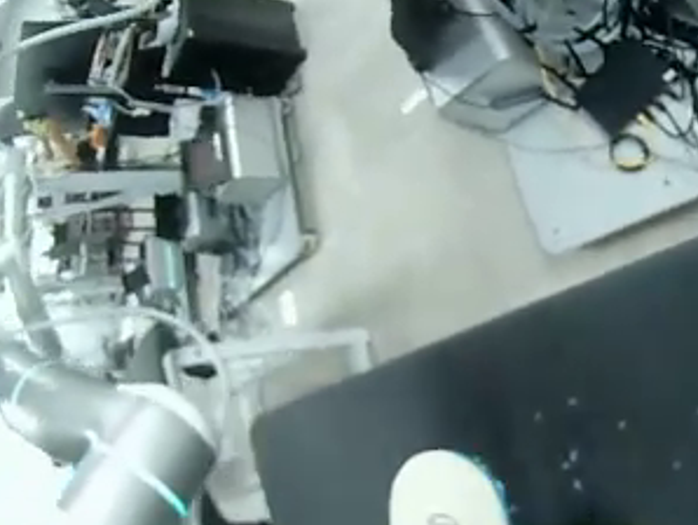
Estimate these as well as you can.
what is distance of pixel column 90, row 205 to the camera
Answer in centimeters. 197.7 cm
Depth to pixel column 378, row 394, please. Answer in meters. 0.460 m
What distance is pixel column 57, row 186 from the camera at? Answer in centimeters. 180.1 cm
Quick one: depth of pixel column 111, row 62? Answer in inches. 75.3 in
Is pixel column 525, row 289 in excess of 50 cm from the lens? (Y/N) Y
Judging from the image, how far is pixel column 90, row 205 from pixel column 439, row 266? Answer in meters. 1.529 m
